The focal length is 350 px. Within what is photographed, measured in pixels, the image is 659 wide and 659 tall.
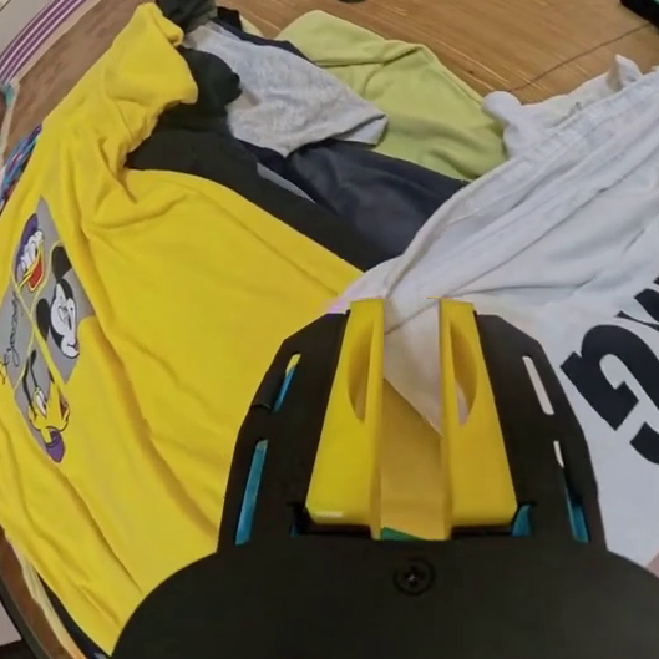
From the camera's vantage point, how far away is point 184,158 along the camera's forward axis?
9.06 inches

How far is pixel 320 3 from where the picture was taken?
0.380 m

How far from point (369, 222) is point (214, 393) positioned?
14.9cm

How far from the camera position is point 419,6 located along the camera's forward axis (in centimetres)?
32.5

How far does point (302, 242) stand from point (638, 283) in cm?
22.5

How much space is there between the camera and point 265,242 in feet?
0.695

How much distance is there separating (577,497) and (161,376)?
9.00 inches

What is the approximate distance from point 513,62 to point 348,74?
0.581 feet

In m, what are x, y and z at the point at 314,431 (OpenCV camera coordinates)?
(-0.004, 0.024, 0.081)

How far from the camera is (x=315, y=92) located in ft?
0.841

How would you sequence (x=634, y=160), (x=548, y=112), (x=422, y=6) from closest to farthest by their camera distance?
(x=634, y=160) → (x=548, y=112) → (x=422, y=6)

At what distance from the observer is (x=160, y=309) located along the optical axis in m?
0.226

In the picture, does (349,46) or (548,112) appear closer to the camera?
(548,112)

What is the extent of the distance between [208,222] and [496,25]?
0.396 metres

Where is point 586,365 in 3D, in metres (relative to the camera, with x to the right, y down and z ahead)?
(0.140, 0.023, 0.157)

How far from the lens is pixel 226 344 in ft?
0.693

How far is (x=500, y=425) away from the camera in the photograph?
0.072m

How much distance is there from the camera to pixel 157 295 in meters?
0.227

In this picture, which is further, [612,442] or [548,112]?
[548,112]

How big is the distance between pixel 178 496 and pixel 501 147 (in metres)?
0.326

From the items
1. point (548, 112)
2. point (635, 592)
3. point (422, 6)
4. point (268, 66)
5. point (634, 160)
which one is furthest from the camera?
point (422, 6)

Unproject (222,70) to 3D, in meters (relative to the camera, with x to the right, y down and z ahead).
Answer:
(-0.093, -0.188, 0.220)

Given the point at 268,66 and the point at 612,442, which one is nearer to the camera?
the point at 612,442
